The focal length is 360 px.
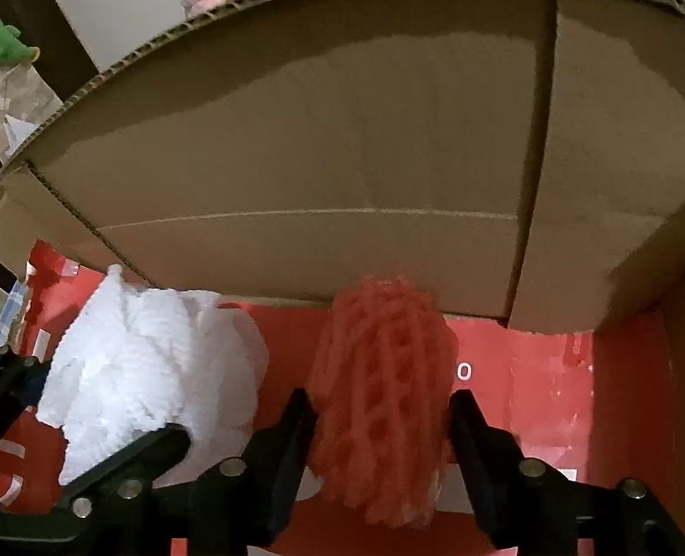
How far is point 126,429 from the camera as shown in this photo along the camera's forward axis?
112 mm

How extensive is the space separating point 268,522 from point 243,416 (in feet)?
0.312

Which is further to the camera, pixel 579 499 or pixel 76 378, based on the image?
pixel 76 378

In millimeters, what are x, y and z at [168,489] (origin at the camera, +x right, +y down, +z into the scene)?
(-46, 52, 71)

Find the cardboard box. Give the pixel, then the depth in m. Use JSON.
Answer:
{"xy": [325, 142], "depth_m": 0.087}

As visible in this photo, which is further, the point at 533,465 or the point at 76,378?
the point at 76,378

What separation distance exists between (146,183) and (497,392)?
0.173m

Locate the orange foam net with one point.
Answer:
(383, 402)

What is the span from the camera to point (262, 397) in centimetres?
17.9

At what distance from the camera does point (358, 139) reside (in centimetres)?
8.4

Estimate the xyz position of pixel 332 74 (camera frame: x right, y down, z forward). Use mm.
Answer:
(-3, -44, 69)

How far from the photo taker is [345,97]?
0.241 ft

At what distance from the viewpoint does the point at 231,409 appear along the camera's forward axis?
14.5 cm

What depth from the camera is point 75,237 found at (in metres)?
0.172

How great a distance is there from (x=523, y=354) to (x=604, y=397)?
0.154 ft

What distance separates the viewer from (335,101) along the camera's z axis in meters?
0.075

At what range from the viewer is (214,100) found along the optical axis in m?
0.081

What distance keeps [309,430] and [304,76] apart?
0.324 feet

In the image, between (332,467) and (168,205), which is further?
(168,205)
